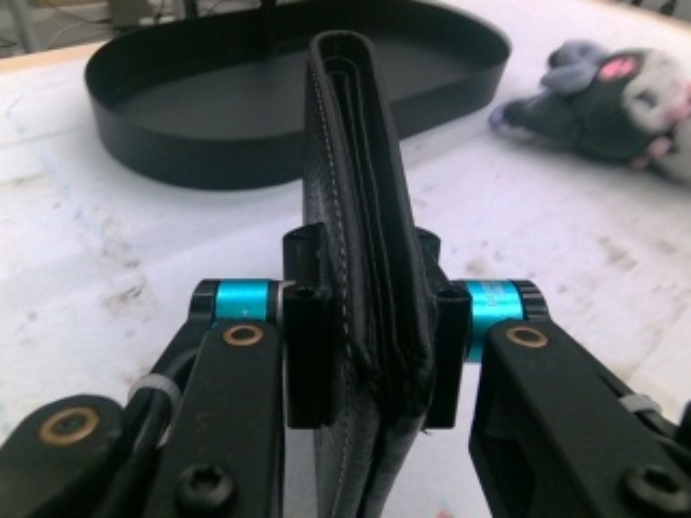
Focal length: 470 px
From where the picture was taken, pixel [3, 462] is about 0.051 m away.
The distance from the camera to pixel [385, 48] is 0.384 m.
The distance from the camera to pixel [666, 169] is 0.282 m.
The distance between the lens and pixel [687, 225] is 0.260 m.
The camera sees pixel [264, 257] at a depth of 0.204 m.
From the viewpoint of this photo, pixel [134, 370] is 0.159 m away.
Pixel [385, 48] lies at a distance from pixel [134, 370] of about 0.326 m.
